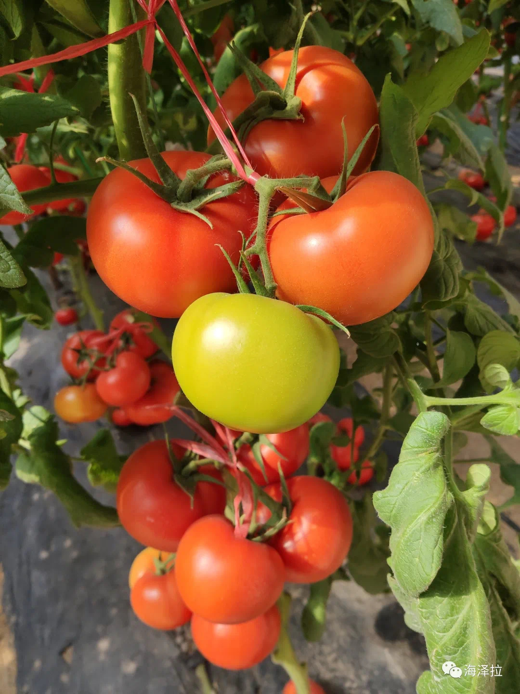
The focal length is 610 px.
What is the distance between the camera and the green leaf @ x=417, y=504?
It's about 0.308 m away.
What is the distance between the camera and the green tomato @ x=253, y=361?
It's about 0.263 m away.
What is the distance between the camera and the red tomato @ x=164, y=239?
It's about 0.299 m away.
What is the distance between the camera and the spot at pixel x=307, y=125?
It's about 0.323 m away.
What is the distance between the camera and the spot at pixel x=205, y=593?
It's about 0.444 m away.
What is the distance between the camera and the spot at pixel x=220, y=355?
It's about 0.264 m away.
